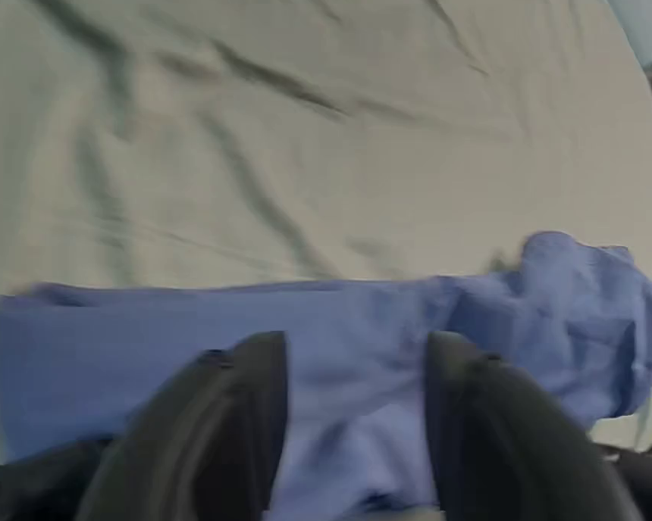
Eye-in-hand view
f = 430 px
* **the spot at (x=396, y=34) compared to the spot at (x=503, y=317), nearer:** spot at (x=503, y=317)
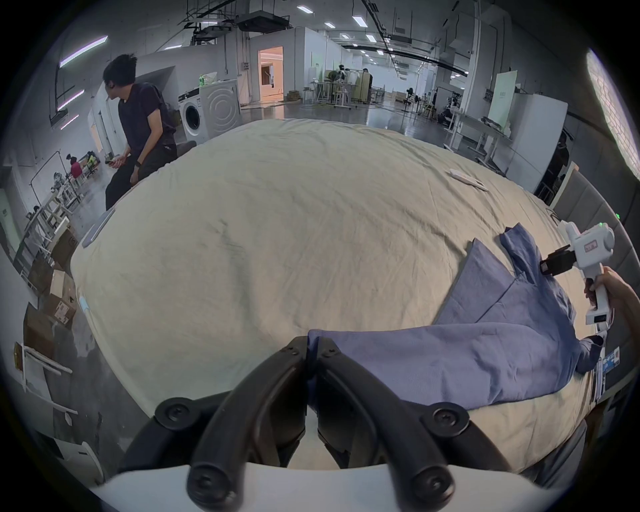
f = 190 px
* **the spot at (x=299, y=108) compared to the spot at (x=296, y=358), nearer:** spot at (x=296, y=358)
